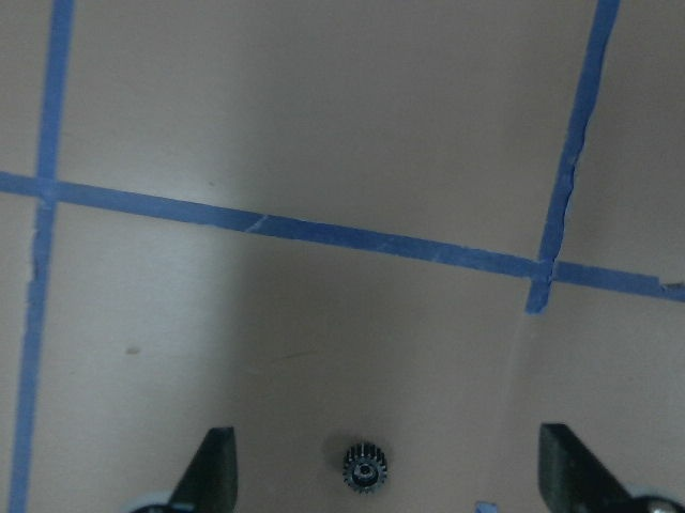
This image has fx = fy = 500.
What distance along the pointing axis separates the jaws from the gear, in centimetres? No need to be exact.
8 centimeters
Say whether I should move up or down, in my camera's view, to point at the gear.
down
